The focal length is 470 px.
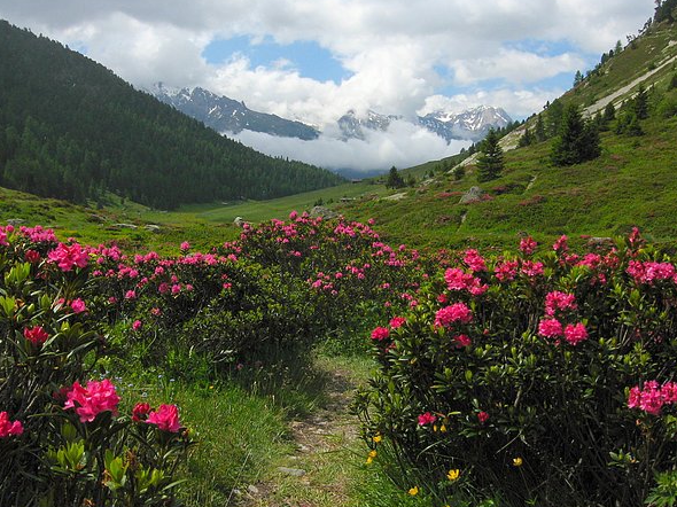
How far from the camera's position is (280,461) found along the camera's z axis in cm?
506

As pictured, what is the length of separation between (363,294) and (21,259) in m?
8.57

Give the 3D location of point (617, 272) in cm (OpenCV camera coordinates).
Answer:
(233, 16, 404)

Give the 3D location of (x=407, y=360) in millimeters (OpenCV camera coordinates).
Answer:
(551, 857, 3845)

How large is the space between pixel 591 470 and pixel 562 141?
6053 cm

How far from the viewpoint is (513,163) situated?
6883 centimetres

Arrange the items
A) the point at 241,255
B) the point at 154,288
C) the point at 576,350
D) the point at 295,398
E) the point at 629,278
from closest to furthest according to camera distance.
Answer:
the point at 576,350
the point at 629,278
the point at 295,398
the point at 154,288
the point at 241,255

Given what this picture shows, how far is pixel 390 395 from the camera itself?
4018mm

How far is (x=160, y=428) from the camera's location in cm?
202

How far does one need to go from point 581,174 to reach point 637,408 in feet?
174

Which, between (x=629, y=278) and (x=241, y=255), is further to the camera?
(x=241, y=255)

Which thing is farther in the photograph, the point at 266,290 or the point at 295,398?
the point at 266,290

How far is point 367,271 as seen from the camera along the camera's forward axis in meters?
11.9

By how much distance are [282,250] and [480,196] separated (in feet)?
139

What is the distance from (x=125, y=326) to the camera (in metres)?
7.31

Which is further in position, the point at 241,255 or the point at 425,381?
the point at 241,255

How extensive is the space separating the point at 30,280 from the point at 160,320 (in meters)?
4.47

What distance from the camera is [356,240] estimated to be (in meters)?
13.0

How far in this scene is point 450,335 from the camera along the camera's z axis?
146 inches

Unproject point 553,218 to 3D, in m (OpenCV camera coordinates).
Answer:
(17.81, -2.93, 39.84)

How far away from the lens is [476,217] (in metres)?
43.6

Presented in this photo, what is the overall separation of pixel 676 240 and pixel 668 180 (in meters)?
12.9

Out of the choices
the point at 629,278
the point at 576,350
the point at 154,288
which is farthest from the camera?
the point at 154,288
